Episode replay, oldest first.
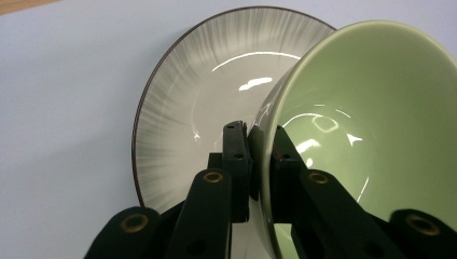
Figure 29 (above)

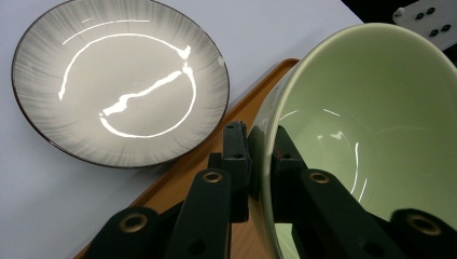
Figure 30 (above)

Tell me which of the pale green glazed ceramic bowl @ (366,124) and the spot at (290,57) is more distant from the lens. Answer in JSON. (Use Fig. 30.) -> {"result": "spot at (290,57)"}
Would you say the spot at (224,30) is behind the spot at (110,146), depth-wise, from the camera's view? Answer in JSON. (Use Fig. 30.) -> {"result": true}
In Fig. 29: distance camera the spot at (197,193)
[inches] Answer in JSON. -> {"result_in": 2.4}
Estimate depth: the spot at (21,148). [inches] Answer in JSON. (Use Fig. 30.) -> {"result_in": 7.5}
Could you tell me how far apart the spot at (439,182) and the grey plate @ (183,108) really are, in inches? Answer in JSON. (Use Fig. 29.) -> {"result_in": 5.4}
